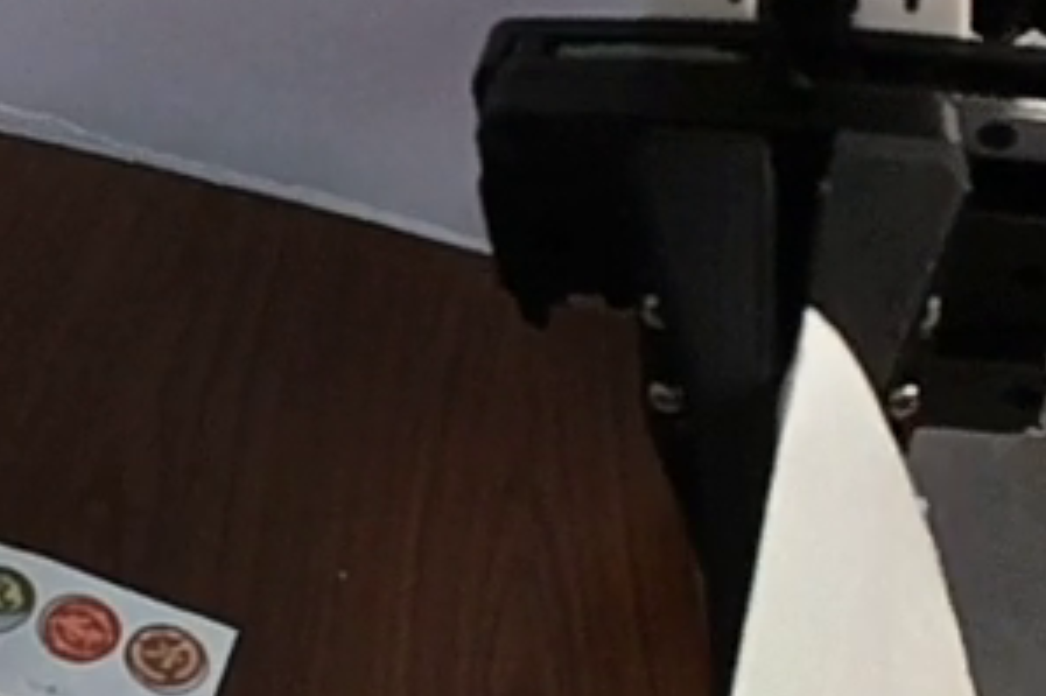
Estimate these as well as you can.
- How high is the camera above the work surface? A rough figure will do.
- 38 cm
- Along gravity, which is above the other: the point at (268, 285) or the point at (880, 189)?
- the point at (880, 189)
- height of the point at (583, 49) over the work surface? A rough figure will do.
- 31 cm
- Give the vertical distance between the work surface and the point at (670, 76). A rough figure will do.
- 32 cm
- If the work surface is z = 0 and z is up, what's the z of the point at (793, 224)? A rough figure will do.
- 31 cm
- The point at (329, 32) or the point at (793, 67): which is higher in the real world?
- the point at (793, 67)
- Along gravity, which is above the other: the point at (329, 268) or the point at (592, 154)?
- the point at (592, 154)
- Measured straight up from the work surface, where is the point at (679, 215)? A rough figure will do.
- 31 cm
